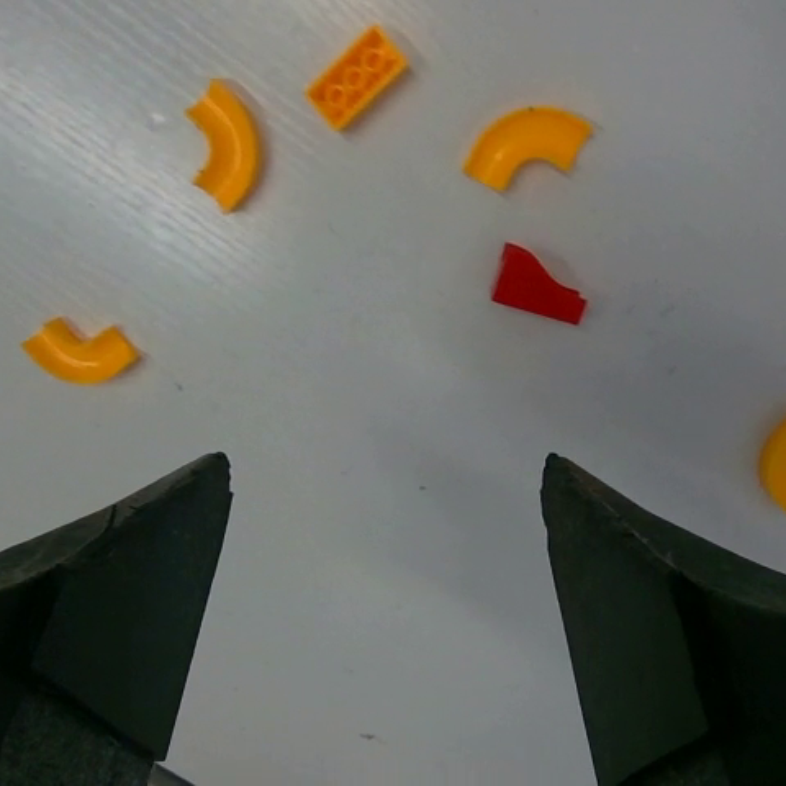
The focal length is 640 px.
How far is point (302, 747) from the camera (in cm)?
32.0
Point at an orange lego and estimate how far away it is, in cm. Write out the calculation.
Location: (369, 66)
Endpoints: (321, 115), (393, 43)
Size in the image = √((393 − 321)² + (115 − 43)²) = 102 px
True size ≈ 3.2 cm
Distance = focal length × true size ÷ size in the image = 640 × 3.2 ÷ 102 = 20.1 cm
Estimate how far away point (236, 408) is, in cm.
25.8
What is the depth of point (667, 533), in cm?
9.6
